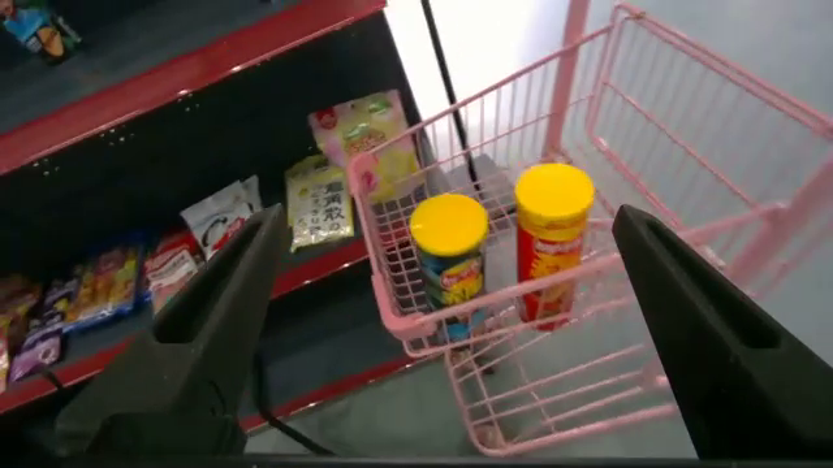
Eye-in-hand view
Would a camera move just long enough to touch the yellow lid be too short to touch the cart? yes
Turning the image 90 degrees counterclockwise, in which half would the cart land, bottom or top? top
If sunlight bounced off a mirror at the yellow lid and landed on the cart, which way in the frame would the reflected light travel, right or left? right
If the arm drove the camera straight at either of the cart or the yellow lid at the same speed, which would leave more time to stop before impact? the cart
